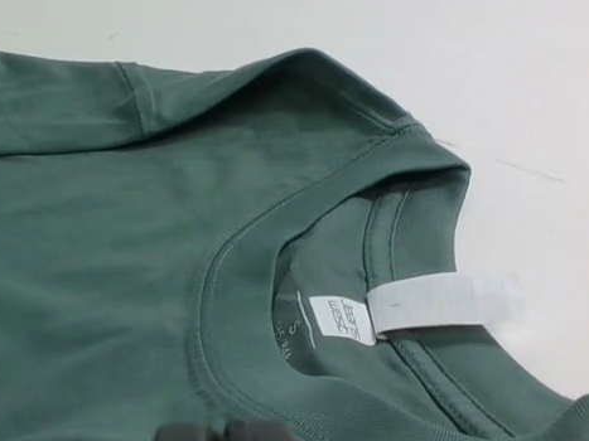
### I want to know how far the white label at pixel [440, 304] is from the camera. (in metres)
0.357 metres

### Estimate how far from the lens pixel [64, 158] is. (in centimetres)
45.9 centimetres

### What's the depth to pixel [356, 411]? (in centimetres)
31.5 centimetres

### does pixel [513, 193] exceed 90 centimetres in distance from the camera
no

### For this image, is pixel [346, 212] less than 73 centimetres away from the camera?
yes

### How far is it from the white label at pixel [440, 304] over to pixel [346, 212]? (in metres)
0.064 metres

